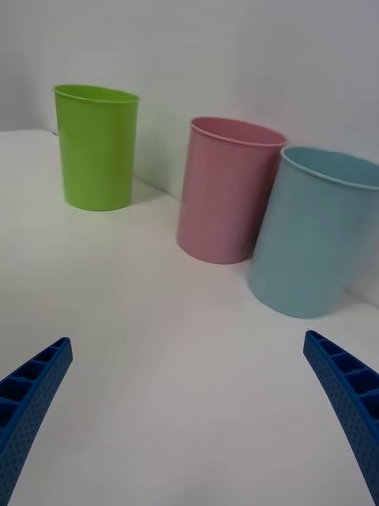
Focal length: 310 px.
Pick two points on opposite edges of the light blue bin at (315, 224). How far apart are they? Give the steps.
Physical size ≈ 26.8 cm
Opposite edges: (292, 316), (337, 152)
Size in the image = √((337 - 292)² + (316 - 152)²) = 170 px
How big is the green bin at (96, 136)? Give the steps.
Physical size ≈ 26.3 cm
Opposite edges: (86, 208), (97, 87)
Size in the image = √((97 - 86)² + (208 - 87)²) = 121 px
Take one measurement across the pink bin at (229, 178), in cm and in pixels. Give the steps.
Physical size ≈ 26.6 cm
Opposite edges: (216, 262), (240, 121)
Size in the image = √((240 - 216)² + (262 - 121)²) = 143 px
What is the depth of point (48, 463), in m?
0.276
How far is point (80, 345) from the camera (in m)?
0.385
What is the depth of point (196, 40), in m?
0.598
